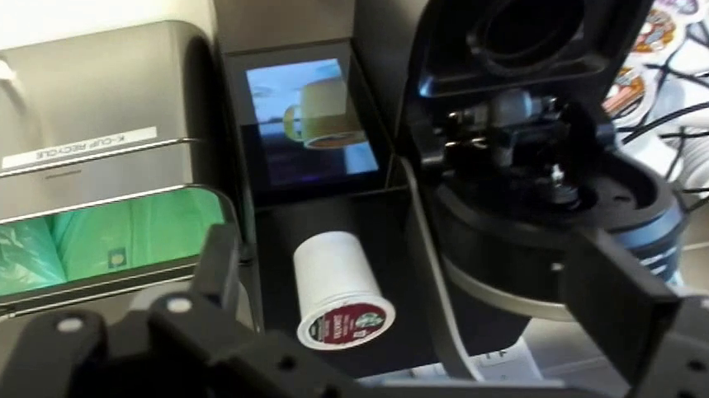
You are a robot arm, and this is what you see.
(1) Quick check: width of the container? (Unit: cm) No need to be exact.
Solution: 4
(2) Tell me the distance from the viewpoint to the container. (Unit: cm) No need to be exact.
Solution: 30
